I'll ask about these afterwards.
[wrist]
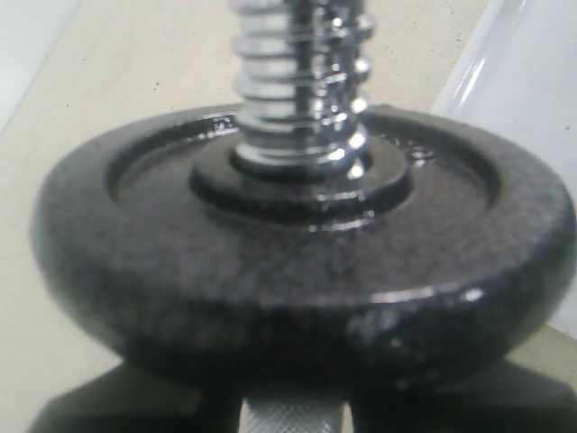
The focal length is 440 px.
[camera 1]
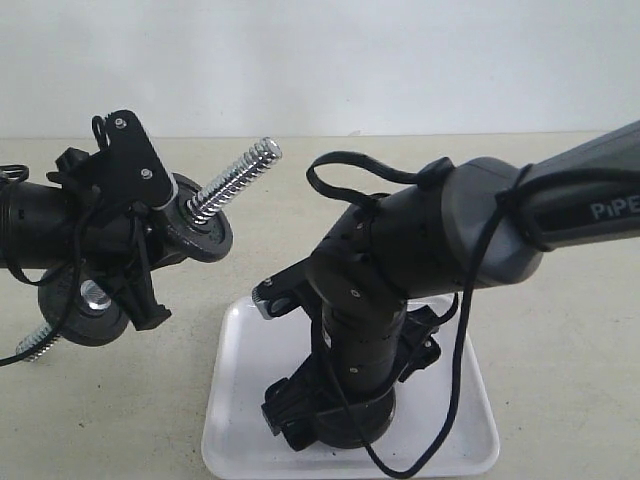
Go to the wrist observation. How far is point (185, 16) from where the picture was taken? 397 mm
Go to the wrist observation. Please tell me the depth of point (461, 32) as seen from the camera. 271 mm
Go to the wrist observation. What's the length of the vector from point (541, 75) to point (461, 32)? 56 mm
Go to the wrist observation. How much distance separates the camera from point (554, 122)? 229 mm
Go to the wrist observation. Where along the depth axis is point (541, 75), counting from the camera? 239 mm
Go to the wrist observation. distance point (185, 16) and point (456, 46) 241 mm
